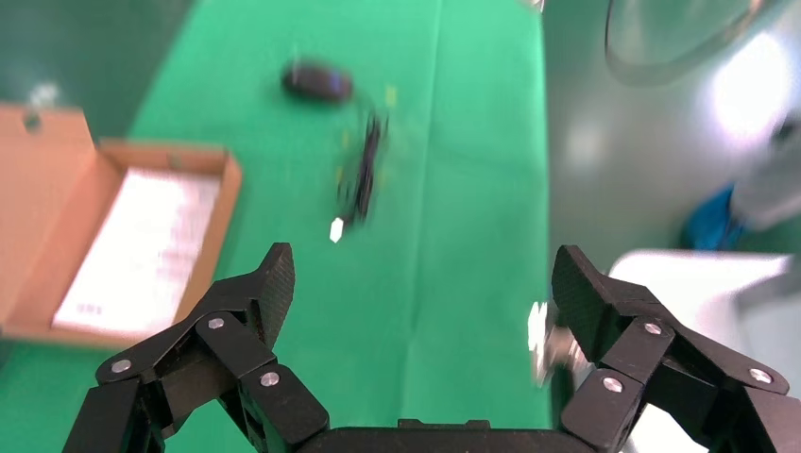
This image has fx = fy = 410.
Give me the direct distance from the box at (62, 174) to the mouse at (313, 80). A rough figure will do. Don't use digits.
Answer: Thirty-two centimetres.
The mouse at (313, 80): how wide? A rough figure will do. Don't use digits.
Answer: Five centimetres.
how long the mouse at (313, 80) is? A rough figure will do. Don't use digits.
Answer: Ten centimetres.
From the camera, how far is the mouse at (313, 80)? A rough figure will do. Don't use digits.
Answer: Fifty-six centimetres.
